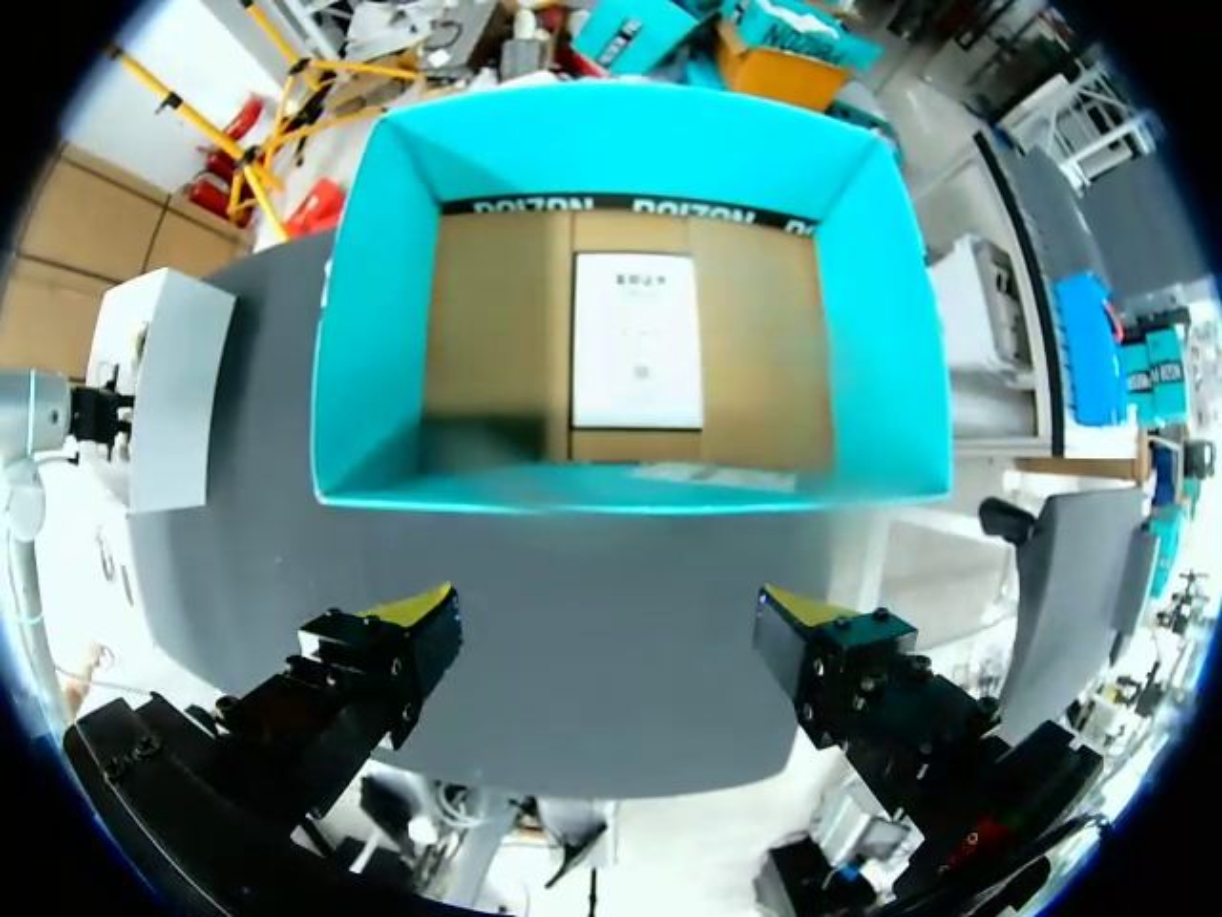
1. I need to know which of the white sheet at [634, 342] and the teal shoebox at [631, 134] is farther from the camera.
Probably the white sheet.
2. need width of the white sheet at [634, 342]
Somewhere near 11.2 cm.
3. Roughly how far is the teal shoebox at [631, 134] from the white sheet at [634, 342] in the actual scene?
18.2 cm or so.
